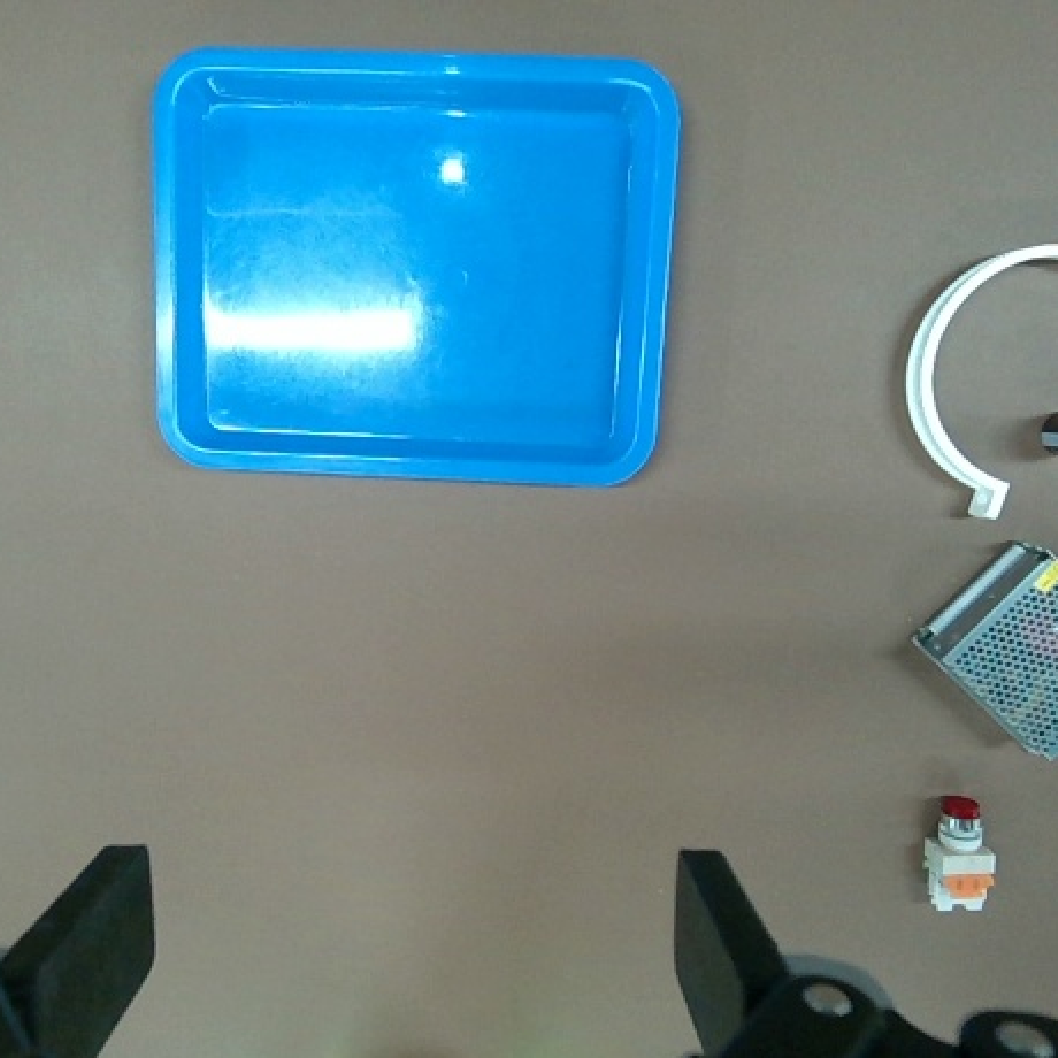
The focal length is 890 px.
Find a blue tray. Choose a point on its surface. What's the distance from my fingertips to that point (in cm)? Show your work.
Where the fingertips would meet: pixel (413, 899), depth ~ 16.4 cm
Blue tray: pixel (412, 247), depth ~ 59.6 cm
Ahead = object depth - fingertip depth = 59.6 - 16.4 = 43.2 cm
Right of the fingertips ~ -2.8 cm
Down from the fingertips ~ -27.3 cm
Straight-line distance = sqrt(ahead**2 + right**2 + down**2) = sqrt(43.2**2 + (-2.8)**2 + (-27.3)**2) = 51.2 cm
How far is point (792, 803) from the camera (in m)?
0.66
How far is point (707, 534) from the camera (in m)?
0.62
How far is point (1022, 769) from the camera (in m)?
0.65
